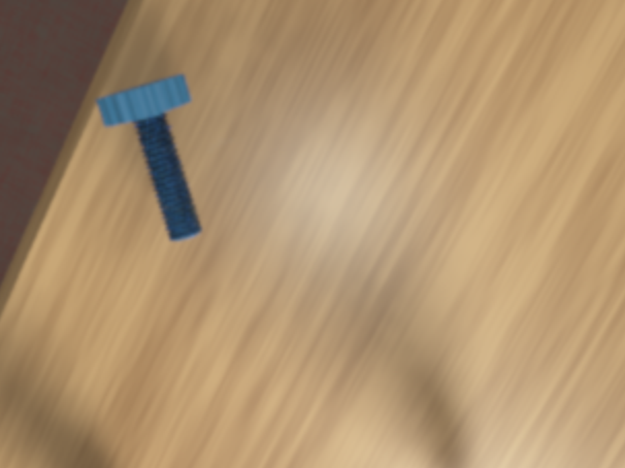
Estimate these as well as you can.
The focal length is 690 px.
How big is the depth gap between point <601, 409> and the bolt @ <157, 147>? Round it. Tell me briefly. How much farther point <601, 409> is than the bolt @ <157, 147> from the camera: 3 cm.
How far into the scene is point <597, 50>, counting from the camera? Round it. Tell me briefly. From the viewpoint of this photo, point <597, 50> is 10 cm away.
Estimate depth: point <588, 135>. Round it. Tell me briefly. From where the picture was taken, point <588, 135> is about 11 cm away.
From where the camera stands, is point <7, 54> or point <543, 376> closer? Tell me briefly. Looking at point <7, 54> and point <543, 376>, the camera sits closer to point <543, 376>.
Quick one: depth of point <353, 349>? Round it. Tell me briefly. Point <353, 349> lies at roughly 11 cm from the camera.
